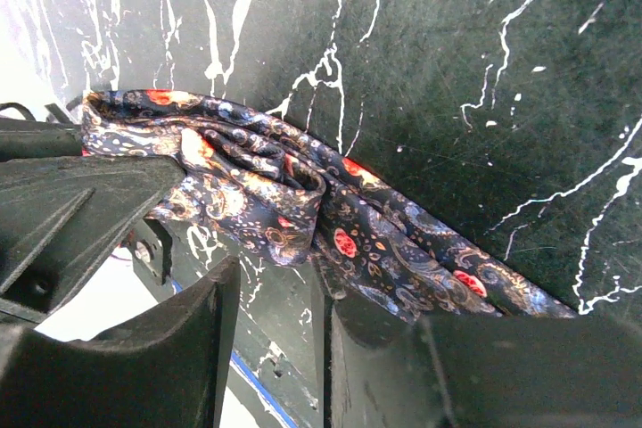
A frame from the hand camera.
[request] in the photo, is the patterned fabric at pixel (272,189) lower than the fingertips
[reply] No.
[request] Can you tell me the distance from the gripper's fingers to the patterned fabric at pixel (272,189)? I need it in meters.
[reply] 0.029 meters.
